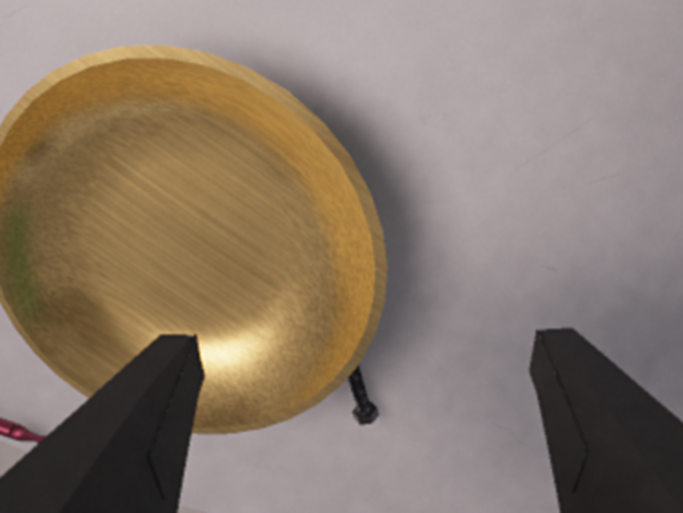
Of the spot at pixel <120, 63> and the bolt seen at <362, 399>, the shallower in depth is the spot at pixel <120, 63>.
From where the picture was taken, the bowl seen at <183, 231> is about 16.6 cm away.
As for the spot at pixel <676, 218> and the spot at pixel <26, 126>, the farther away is the spot at pixel <676, 218>.
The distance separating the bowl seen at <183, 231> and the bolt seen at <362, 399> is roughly 8.0 cm.
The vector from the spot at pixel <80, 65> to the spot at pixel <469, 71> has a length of 9.9 cm.
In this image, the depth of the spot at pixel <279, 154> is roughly 15.0 cm.
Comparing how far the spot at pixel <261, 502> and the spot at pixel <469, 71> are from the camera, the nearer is the spot at pixel <469, 71>.
